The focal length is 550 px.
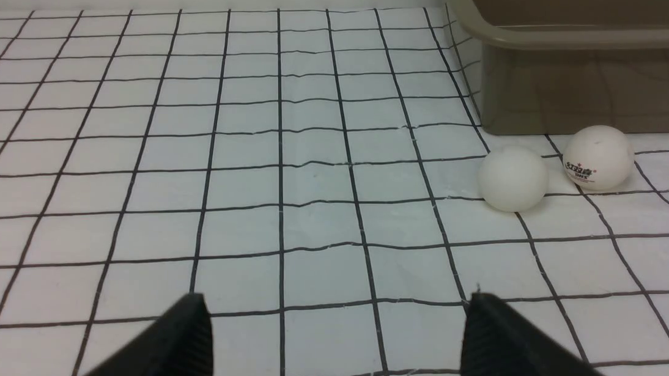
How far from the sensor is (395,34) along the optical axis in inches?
20.56

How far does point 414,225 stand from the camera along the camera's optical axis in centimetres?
33.2

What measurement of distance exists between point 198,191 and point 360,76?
0.605ft

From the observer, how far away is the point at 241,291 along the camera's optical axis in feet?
0.963

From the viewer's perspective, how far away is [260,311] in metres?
0.284

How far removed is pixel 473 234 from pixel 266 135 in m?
0.165

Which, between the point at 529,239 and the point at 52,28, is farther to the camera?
the point at 52,28

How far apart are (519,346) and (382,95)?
367mm

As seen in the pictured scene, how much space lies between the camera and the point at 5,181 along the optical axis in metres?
0.358

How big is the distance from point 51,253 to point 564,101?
13.13 inches

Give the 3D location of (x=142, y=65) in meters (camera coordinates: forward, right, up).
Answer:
(0.474, -0.165, 0.106)

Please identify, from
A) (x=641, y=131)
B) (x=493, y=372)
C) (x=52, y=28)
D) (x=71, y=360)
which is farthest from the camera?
(x=52, y=28)

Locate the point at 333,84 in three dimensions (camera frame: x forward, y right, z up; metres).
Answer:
(0.456, -0.001, 0.086)

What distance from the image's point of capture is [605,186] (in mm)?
345

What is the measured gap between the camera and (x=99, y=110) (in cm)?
42.2

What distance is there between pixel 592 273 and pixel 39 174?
13.61 inches

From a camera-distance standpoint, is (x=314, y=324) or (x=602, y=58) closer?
(x=314, y=324)

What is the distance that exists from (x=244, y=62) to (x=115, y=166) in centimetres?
16.1

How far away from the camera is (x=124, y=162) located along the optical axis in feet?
1.230

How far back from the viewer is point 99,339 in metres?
0.271

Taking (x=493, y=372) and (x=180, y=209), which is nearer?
(x=493, y=372)

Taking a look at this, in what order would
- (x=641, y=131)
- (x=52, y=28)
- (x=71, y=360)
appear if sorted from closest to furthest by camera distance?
(x=71, y=360)
(x=641, y=131)
(x=52, y=28)

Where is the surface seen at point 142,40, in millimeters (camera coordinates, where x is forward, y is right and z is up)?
(508, -176, 136)
